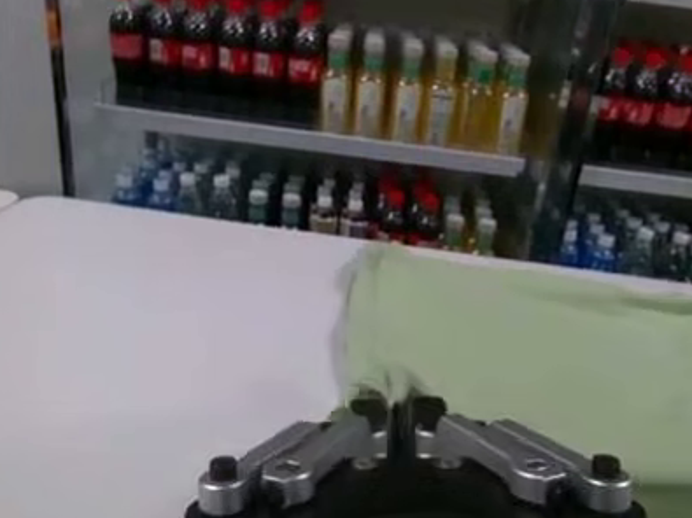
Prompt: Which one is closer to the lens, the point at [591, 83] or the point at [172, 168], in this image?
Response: The point at [591, 83], it seems.

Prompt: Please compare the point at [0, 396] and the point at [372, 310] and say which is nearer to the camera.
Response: The point at [0, 396] is closer.

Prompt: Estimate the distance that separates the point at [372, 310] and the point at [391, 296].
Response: About 2.7 cm apart.

